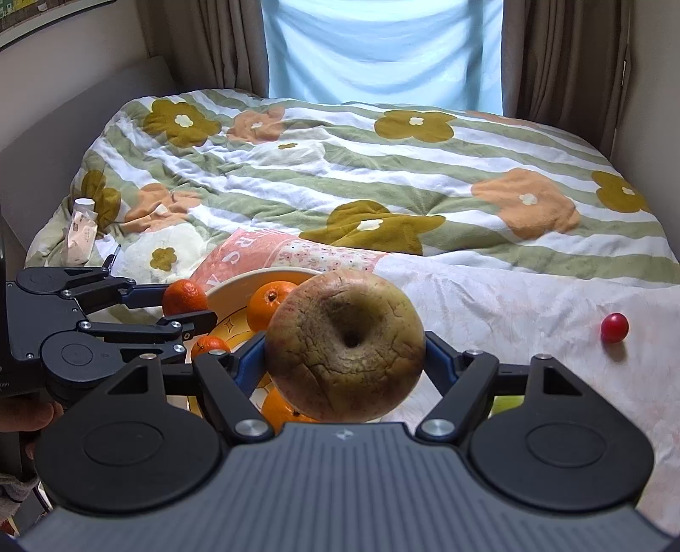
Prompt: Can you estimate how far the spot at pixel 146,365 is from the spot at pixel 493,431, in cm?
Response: That's roughly 9.2 centimeters.

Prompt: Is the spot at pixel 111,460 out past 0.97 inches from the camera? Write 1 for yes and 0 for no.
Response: 1

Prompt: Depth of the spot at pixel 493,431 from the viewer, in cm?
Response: It's roughly 5.2 centimeters from the lens.

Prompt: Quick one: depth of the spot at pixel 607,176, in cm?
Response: I'd say 72.7 centimeters.

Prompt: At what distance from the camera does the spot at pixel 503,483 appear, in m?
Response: It's roughly 0.038 meters from the lens.

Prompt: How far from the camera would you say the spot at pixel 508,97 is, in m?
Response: The depth is 1.112 meters.

